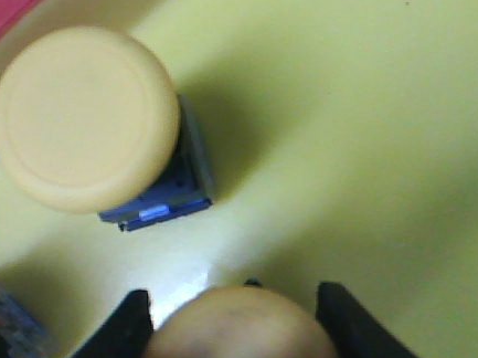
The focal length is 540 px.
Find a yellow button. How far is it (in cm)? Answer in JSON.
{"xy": [84, 116], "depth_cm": 11.1}
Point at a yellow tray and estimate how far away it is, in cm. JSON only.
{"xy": [383, 82], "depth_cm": 17.8}
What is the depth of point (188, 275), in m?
0.177
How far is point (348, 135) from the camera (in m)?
0.177
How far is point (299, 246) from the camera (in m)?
0.174
